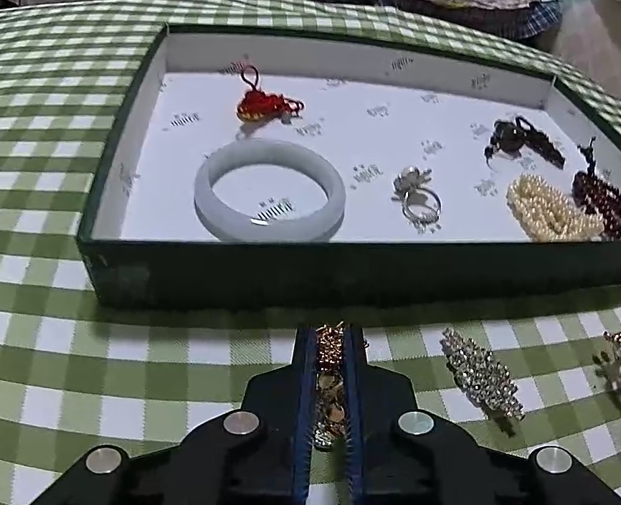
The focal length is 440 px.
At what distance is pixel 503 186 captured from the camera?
0.246m

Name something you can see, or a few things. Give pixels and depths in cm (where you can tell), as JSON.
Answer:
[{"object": "bangle", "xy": [269, 200]}, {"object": "tray", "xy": [388, 268], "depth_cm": 15.2}, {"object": "rhinestone clip", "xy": [481, 372], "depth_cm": 14.8}]

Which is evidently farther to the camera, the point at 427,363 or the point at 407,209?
the point at 407,209

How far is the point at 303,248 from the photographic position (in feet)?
0.456

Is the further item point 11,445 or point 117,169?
point 117,169

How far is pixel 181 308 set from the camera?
15.4 cm

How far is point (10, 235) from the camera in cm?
16.5

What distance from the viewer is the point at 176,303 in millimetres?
152

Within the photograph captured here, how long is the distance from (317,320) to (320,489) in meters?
0.063

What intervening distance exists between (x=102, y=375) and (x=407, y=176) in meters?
0.165

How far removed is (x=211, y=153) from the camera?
0.224 metres

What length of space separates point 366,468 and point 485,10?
3.868 feet

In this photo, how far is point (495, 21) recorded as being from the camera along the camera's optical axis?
1.043m

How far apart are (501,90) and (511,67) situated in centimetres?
2.2

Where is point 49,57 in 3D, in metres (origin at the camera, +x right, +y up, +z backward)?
(-0.218, 0.156, -0.292)

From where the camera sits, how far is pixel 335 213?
196 mm

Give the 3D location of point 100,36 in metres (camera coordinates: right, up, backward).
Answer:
(-0.190, 0.187, -0.327)

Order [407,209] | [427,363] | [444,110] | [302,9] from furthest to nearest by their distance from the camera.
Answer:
[302,9] → [444,110] → [407,209] → [427,363]
